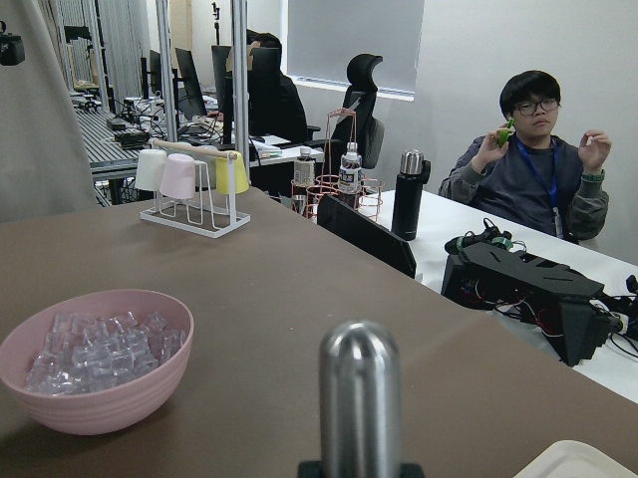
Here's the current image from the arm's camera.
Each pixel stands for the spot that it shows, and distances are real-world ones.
### So how far is the point at <283, 140> from the point at <316, 398>? Tell me briefly.
Best guess: 198.0cm.

### Between the point at <599, 402> and the point at <583, 280>, how far is it? Tell me briefly.
I get 30.7cm.

### From the camera's point of view, is the point at <258, 209> or the point at <459, 171> farther away? Tell me briefly.
The point at <459, 171> is the more distant one.

### When you look at this picture and think about how far things are from the camera, which would you say is nearer, the point at <283, 140> or the point at <583, 280>? Tell me briefly.
The point at <583, 280> is closer to the camera.

### Any idea how far the point at <377, 249> is from the point at <459, 171>? Tell me briefly.
The distance is about 91.4cm.

### Estimate the camera's range to the point at <377, 249>. Tell me briefly.
Its depth is about 97.4cm.

